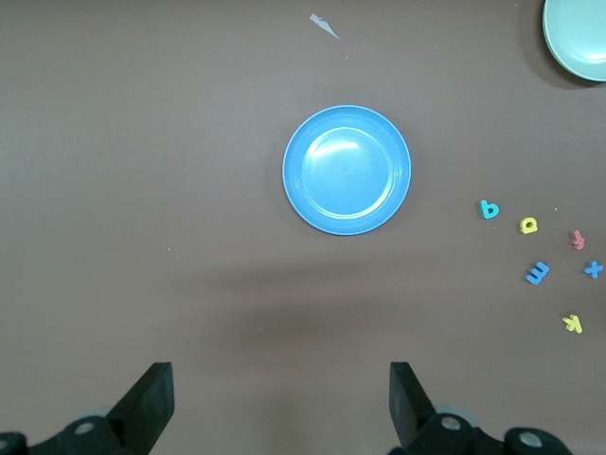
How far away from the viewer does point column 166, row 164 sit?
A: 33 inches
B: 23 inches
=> B
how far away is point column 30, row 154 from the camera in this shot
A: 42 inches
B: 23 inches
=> B
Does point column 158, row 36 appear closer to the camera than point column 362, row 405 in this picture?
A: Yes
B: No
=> A
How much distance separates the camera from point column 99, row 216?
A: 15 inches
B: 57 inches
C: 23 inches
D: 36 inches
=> C
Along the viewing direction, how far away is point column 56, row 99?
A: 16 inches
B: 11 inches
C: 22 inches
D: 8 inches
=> C
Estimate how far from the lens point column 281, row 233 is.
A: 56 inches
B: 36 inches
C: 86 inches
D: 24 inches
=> D
